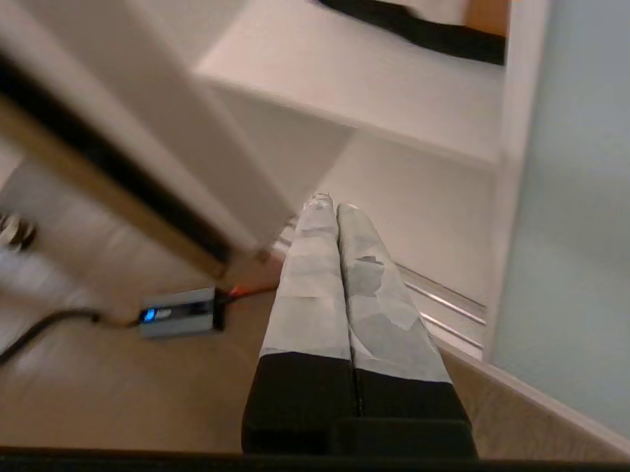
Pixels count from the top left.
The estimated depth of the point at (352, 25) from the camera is 506 millimeters.
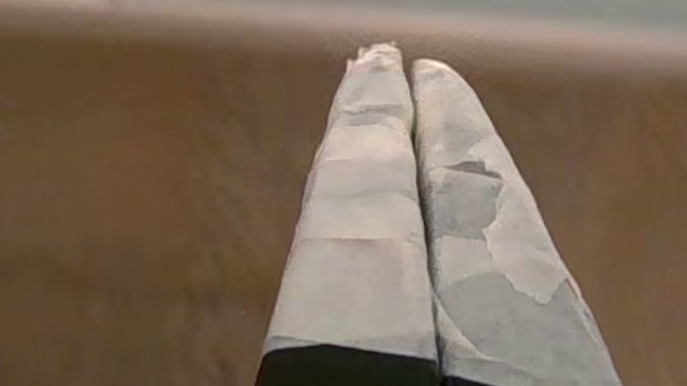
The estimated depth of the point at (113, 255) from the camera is 839 millimeters.
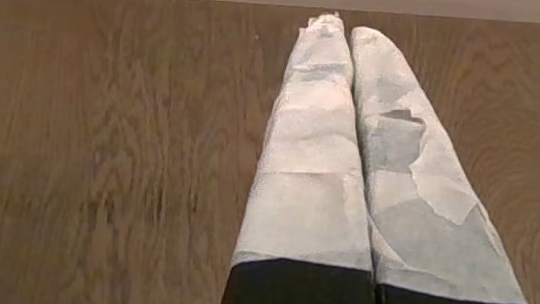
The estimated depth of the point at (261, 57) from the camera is 801 millimeters.
